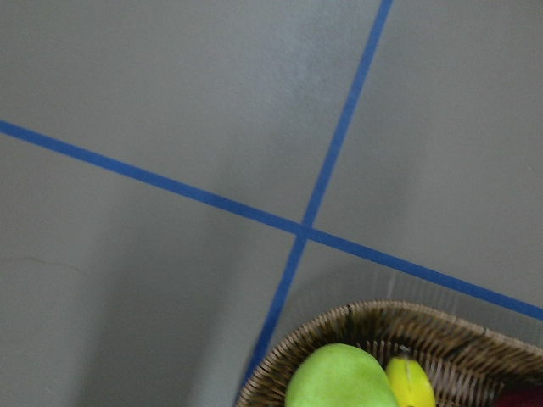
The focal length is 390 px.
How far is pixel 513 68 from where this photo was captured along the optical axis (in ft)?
1.196

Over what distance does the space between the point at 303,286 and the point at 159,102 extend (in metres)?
0.199

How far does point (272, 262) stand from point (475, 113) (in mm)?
229

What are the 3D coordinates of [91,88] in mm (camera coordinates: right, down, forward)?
(-154, -97, 334)

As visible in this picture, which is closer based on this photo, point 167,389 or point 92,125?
point 167,389

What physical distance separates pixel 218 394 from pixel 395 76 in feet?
1.024

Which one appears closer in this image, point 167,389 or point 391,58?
point 167,389

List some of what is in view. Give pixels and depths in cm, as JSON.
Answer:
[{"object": "green fruit", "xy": [339, 381], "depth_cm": 25.8}]

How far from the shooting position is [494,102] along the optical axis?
0.359 m

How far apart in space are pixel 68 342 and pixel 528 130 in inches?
17.18

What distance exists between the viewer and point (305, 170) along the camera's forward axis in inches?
13.33

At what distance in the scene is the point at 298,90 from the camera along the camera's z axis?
0.347m

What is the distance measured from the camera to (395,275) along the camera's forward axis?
333 mm

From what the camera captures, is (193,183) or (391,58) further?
(391,58)

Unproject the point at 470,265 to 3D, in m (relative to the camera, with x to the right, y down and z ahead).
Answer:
(0.172, 0.055, 0.339)

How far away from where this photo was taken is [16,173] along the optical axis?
0.321 meters

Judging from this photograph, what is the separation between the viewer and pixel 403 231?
1.108ft

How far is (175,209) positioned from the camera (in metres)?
0.327
